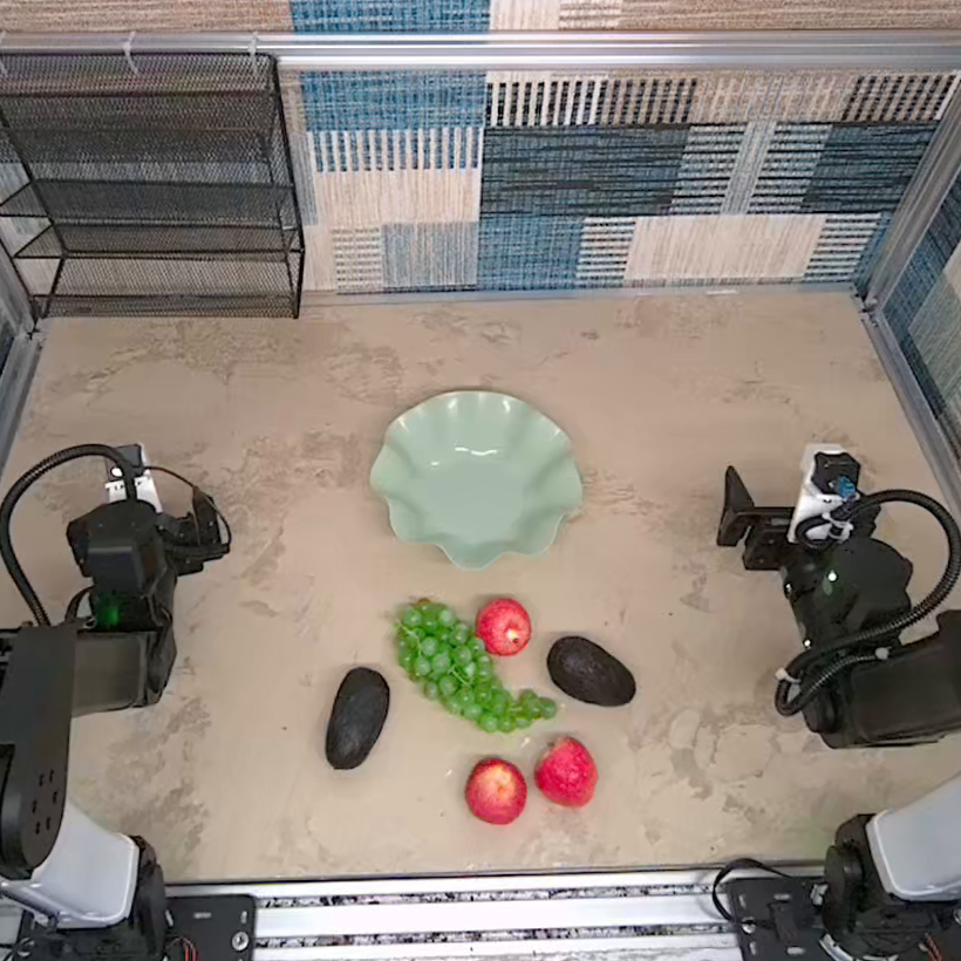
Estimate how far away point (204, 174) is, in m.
1.119
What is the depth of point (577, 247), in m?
1.220
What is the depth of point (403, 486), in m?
1.032
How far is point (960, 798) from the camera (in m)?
0.559
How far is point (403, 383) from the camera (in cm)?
114.3
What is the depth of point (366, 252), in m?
1.218
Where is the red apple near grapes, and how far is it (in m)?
(504, 626), 0.878 m
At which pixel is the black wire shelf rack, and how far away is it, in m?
(116, 185), 1.122 m
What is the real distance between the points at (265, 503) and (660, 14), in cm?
69.9
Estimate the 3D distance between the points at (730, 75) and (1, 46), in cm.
80.7
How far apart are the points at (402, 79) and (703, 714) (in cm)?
75.2
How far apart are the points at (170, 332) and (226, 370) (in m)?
0.112
